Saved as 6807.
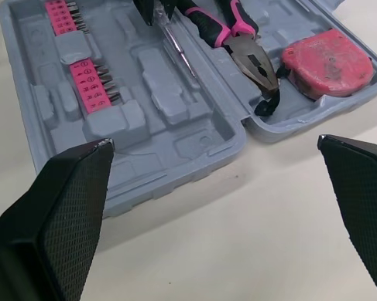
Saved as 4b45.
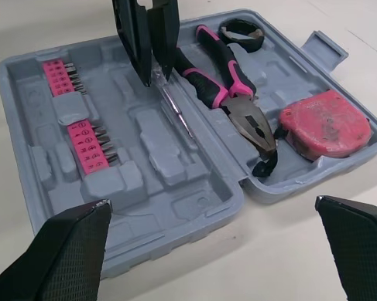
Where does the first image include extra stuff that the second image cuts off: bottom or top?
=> Bottom
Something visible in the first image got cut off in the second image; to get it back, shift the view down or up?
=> Down
